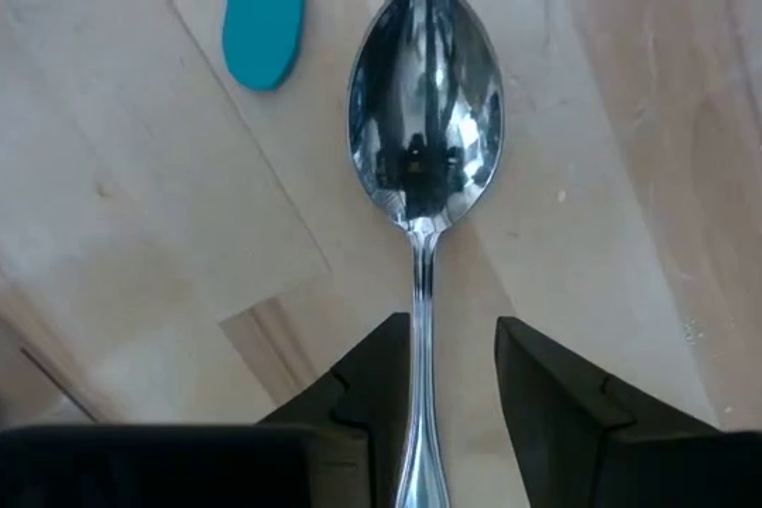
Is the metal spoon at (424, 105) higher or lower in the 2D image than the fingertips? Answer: In the 2D image, the metal spoon at (424, 105) appears higher than the fingertips.
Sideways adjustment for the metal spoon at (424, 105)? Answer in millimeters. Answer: Just about 8 mm to the left.
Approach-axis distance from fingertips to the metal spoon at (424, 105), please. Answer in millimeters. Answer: That'd be 15 mm.
